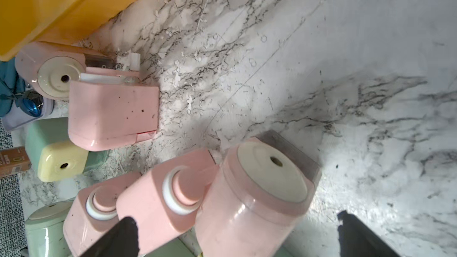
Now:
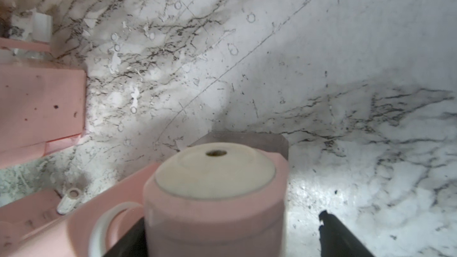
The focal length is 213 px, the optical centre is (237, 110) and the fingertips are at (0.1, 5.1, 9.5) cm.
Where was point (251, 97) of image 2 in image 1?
[267, 95]
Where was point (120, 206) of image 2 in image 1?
[179, 167]
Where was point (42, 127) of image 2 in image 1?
[135, 123]
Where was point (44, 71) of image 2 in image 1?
[137, 88]
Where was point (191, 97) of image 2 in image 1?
[226, 99]
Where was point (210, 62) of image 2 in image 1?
[238, 73]
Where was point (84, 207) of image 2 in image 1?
[160, 165]
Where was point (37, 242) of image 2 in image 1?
[137, 184]
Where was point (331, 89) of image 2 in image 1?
[325, 84]
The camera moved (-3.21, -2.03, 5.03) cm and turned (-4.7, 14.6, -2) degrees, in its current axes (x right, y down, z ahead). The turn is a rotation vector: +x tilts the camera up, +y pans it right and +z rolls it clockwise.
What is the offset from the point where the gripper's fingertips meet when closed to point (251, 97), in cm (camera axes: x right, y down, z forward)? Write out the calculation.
In image 1: (267, 95)
Lens distortion: small
Corrected for the turn = (267, 95) rotated by (4.7, -14.6, 2) degrees = (213, 77)
Shift in x = 213 - 251 = -38 px
Pixels from centre = 213 - 237 = -24 px
Depth = (focal length × move right - pixels from centre × move ahead) / shift = (213 × (-3.21) - (-24) × 5.03) / (-38) = (-683.73 - (-120.72)) / (-38) = -563.01 / (-38) = 14.8 cm
Right of the camera = (x - centre x) × depth / focal length = (251 - 237) × 14.8 / 213 = 1.0 cm
Down from the camera = (y - centre y) × depth / focal length = (97 - 110) × 14.8 / 213 = -0.9 cm
From the fingertips = (right, down, depth) - fingertips = (1.0, -0.9, 14.8) - (0.1, 5.1, 9.5) = (0.9, -6.0, 5.3) cm
Would closing now pinch that exact spot? no
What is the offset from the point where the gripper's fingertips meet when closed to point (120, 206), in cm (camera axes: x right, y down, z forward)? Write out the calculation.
In image 1: (179, 167)
Lens distortion: small
Corrected for the turn = (179, 167) rotated by (4.7, -14.6, 2) degrees = (115, 151)
Shift in y = 151 - 206 = -55 px
Pixels from centre = 151 - 110 = 41 px
Depth = (focal length × move down - pixels from centre × move ahead) / shift = (213 × (-2.03) - 41 × 5.03) / (-55) = (-432.39 - 206.23) / (-55) = -638.62 / (-55) = 11.6 cm
Right of the camera ≈ -6.4 cm
Down from the camera ≈ 4.9 cm
From the fingertips = (right, down, depth) - fingertips = (-6.4, 4.9, 11.6) - (0.1, 5.1, 9.5) = (-6.5, -0.2, 2.1) cm
Would closing now pinch that exact spot? no
